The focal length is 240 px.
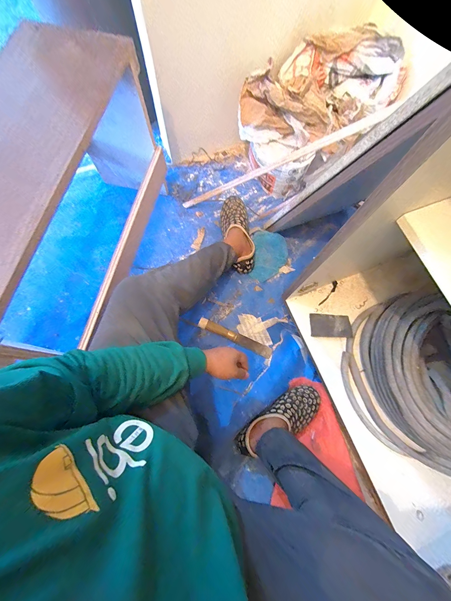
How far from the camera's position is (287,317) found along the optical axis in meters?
0.770

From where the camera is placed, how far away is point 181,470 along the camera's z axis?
0.317 meters

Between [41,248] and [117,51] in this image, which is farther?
[41,248]

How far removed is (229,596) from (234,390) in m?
0.511

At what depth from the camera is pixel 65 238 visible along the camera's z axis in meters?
0.857

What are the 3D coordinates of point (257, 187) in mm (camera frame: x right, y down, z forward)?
(124, -442, 941)

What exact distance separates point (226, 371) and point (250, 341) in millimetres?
284

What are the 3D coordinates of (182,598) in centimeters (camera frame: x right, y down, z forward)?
(-3.5, 24.4, 19.7)

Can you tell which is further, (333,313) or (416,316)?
(333,313)

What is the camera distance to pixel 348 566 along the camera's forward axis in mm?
313

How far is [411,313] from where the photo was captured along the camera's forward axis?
1.921ft

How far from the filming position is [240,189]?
3.088ft

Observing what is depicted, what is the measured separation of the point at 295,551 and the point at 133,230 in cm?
73.8

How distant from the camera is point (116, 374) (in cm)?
37.9

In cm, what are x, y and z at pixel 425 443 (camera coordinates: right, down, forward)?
(45.9, 32.8, 55.2)

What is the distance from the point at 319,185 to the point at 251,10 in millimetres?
639

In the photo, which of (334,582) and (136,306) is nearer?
(334,582)

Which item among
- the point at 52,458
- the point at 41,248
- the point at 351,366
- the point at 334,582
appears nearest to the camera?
the point at 52,458

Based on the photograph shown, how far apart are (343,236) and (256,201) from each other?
24.44 inches

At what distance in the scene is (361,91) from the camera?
2.351 ft

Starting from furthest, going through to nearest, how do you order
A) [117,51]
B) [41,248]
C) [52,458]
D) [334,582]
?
[41,248], [117,51], [334,582], [52,458]

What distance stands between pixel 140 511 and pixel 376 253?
0.787 meters

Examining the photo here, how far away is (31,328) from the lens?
772 millimetres
